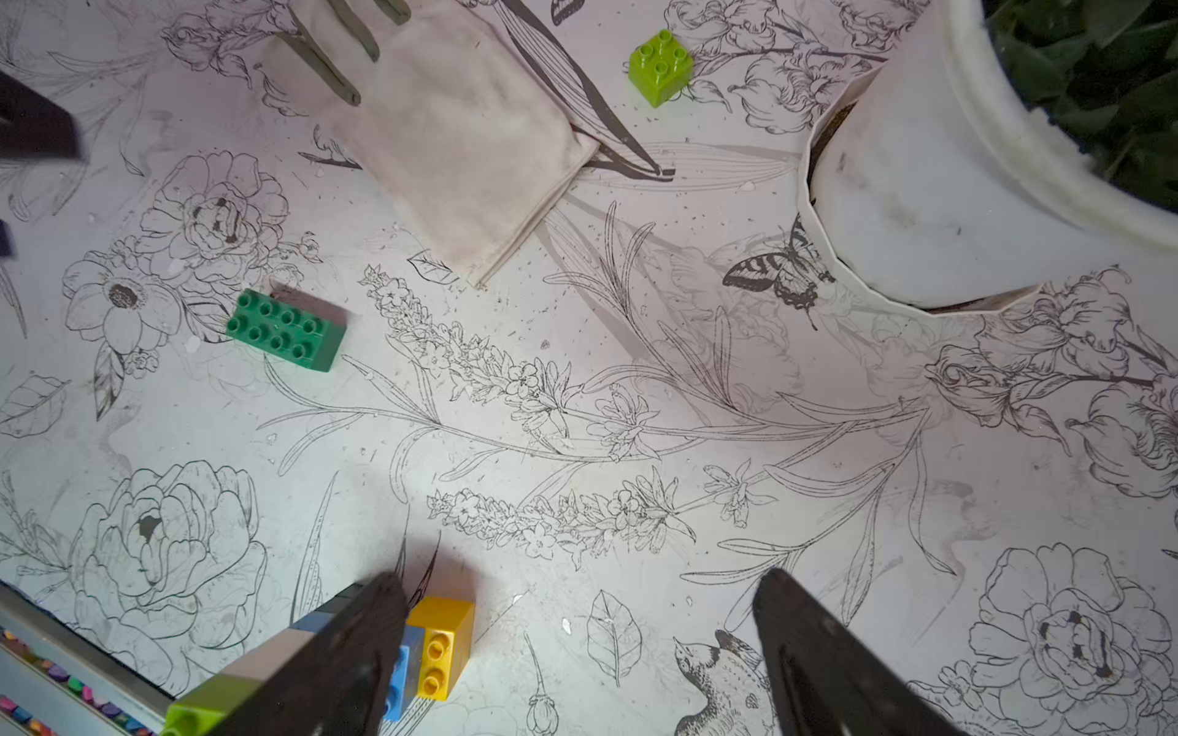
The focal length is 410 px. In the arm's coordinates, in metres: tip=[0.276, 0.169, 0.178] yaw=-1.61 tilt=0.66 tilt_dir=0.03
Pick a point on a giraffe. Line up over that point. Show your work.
Giraffe: pixel (440, 642)
Going straight down, the gripper lands at: (596, 500)
Gap right in the picture ≈ -0.081 m
Gap up in the picture ≈ -0.063 m
Picture right, in the arm's axes = (cos(yaw), sin(yaw)) = (cos(-1.61), sin(-1.61)) = (-0.039, -0.999)
Picture up, in the arm's axes = (-sin(yaw), cos(yaw)) = (0.999, -0.039)
Move = gap right × picture right + gap up × picture up = -0.081 × (-0.039, -0.999) + (-0.063) × (0.999, -0.039) = (-0.060, 0.083) m
Goal = tip + move = (0.276, 0.169) + (-0.060, 0.083) = (0.216, 0.252) m
Length of the move = √((-0.060)² + 0.083²) = 0.102 m
Lined up already (within 0.02 m)? 0.102 ≥ 0.02, so no
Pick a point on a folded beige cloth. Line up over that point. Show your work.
Folded beige cloth: pixel (458, 145)
Going straight down, the gripper lands at: (596, 500)
Gap right in the picture ≈ -0.097 m
Gap up in the picture ≈ 0.227 m
Picture right, in the arm's axes = (cos(yaw), sin(yaw)) = (cos(-1.61), sin(-1.61)) = (-0.039, -0.999)
Picture up, in the arm's axes = (-sin(yaw), cos(yaw)) = (0.999, -0.039)
Move = gap right × picture right + gap up × picture up = -0.097 × (-0.039, -0.999) + 0.227 × (0.999, -0.039) = (0.231, 0.088) m
Goal = tip + move = (0.276, 0.169) + (0.231, 0.088) = (0.507, 0.257) m
Length of the move = √(0.231² + 0.088²) = 0.247 m
Lined up already (within 0.02 m)? 0.247 ≥ 0.02, so no
